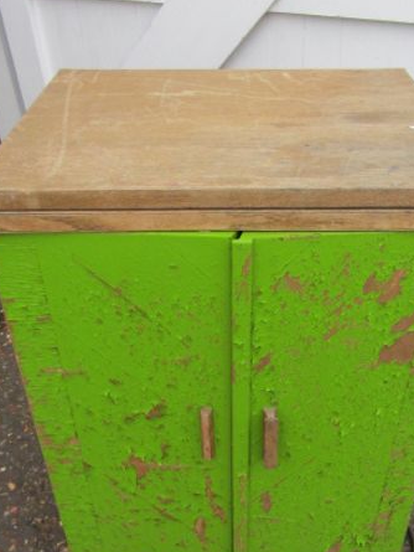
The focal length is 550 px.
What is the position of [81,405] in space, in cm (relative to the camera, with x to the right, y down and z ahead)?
(-22, 22, 96)

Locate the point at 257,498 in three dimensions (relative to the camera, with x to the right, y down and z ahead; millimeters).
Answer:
(97, 429, 1046)

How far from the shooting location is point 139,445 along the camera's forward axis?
1003mm

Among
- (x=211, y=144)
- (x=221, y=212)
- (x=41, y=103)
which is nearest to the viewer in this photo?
(x=221, y=212)

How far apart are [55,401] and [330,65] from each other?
139 cm

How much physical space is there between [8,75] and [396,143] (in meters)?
1.90

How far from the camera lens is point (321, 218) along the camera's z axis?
76 centimetres

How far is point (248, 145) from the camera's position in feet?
2.96

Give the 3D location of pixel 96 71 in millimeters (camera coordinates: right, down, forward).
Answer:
(-248, -461, 1300)

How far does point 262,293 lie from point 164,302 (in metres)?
0.15

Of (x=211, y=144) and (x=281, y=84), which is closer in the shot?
(x=211, y=144)

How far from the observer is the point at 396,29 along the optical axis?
5.48ft

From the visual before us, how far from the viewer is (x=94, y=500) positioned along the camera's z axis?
3.56 ft

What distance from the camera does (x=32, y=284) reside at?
2.80 feet

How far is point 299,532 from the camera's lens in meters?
1.10

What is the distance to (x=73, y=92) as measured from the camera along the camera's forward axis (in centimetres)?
116

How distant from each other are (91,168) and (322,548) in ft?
2.94

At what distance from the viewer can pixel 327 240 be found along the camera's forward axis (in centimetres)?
78

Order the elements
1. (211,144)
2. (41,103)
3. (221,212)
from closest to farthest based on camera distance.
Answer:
(221,212) → (211,144) → (41,103)

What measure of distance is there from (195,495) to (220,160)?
0.64 meters

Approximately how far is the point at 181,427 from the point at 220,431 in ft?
0.22

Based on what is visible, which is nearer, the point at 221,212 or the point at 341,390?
the point at 221,212
